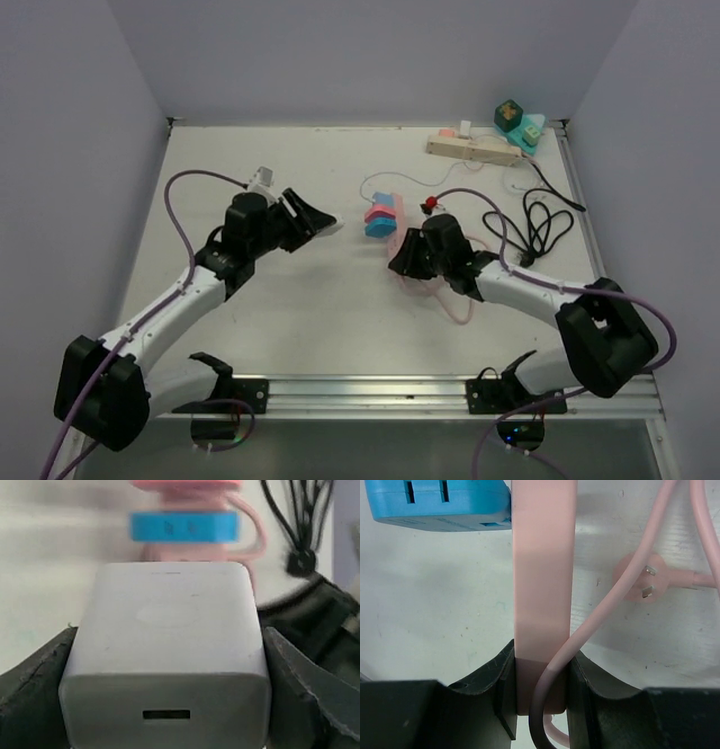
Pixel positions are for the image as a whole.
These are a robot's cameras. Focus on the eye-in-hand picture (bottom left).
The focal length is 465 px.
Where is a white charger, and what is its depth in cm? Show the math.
Pixel: (165, 660)
Endpoints: (67, 661), (263, 657)
Size in the image = √((263 - 67)² + (661 - 657)²) = 196 px
Actual size ≈ 4.9 cm
Depth = focal length · actual size / size in the image = 465 · 4.9 / 196 = 11.6 cm
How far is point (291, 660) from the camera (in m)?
0.111
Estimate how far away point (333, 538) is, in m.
0.802
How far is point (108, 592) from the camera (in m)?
0.139
